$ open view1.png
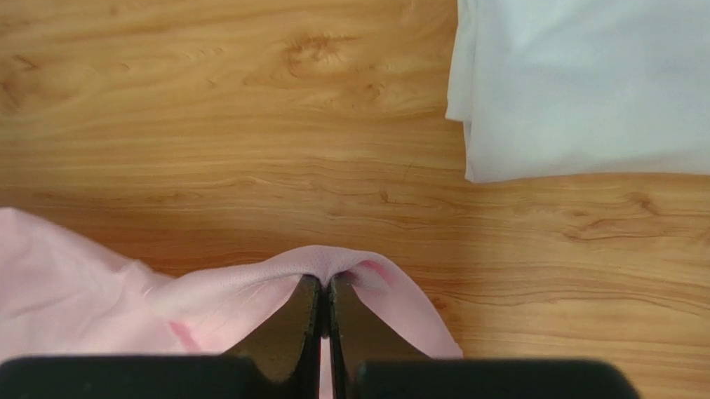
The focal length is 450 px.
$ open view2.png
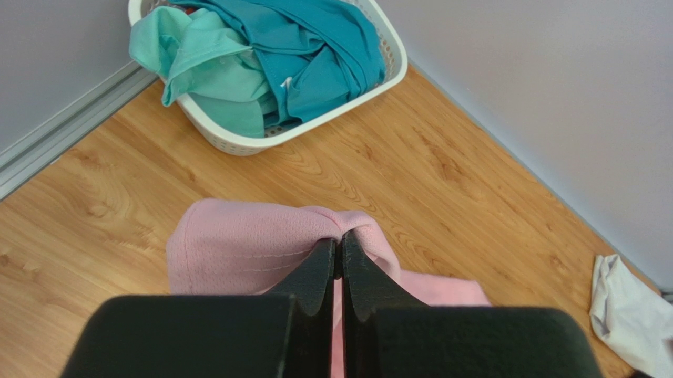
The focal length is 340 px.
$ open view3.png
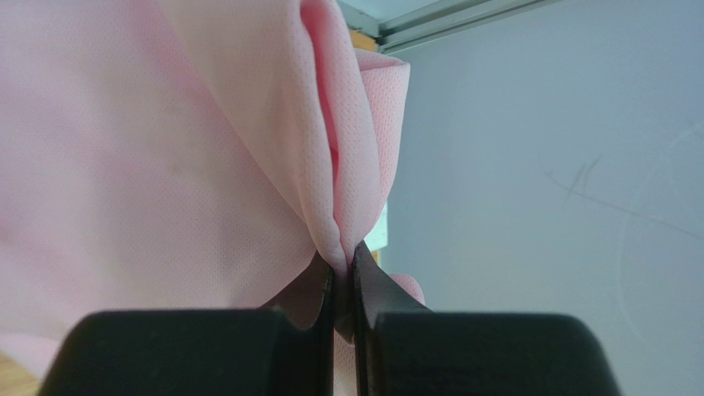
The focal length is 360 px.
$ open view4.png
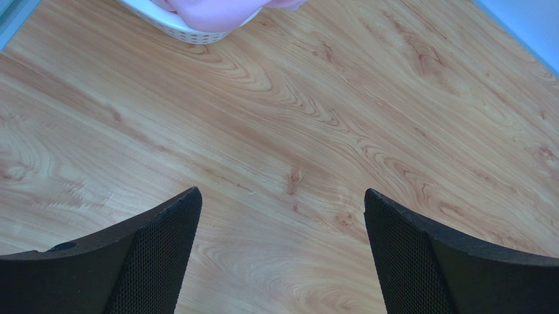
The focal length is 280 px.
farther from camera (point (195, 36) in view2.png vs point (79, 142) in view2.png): point (79, 142) in view2.png
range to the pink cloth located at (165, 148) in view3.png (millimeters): 168
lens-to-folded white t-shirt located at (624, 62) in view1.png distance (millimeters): 254
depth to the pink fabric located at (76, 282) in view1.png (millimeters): 303
